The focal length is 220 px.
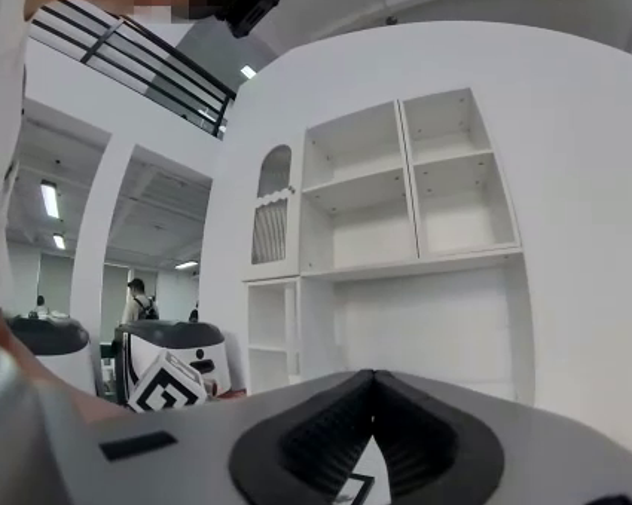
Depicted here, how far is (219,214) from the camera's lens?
1.855 metres

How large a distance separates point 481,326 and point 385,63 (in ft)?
5.138

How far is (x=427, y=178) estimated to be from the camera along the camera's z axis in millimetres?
699

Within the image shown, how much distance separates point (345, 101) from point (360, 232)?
874 mm

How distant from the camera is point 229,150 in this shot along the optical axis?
2036 mm

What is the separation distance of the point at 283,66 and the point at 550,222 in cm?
254.7

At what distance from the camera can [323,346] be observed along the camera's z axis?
0.822m

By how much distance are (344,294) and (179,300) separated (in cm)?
731.2

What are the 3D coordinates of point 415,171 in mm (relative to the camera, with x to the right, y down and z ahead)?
(315, -274, 663)

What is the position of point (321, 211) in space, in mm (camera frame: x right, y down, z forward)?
(23, -176, 970)

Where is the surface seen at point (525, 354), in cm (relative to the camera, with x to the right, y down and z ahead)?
(56.8, 29.0, 40.9)

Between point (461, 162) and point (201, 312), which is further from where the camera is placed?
point (201, 312)

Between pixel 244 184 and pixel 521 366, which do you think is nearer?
pixel 521 366

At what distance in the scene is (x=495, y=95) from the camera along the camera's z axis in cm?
69.3

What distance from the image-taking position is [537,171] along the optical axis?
0.555 meters

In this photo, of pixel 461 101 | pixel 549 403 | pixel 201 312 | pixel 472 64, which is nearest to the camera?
pixel 549 403

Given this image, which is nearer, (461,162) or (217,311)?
(461,162)

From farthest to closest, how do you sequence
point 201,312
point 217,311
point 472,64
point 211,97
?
point 211,97 > point 201,312 > point 217,311 > point 472,64

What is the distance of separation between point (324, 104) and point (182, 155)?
1.441 metres

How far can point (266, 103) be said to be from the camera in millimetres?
1841

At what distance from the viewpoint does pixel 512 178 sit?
615mm

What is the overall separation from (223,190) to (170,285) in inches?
243.02

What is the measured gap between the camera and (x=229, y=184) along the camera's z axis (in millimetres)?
1849
